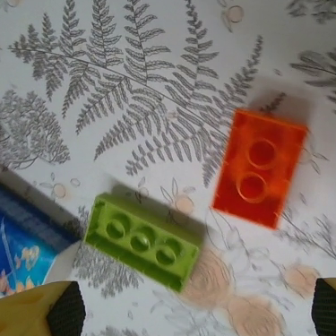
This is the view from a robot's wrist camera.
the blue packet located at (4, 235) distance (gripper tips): 15.4 centimetres
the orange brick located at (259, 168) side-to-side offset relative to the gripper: right by 2.8 centimetres
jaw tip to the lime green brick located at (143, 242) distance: 10.7 centimetres
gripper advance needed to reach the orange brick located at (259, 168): 6.7 centimetres
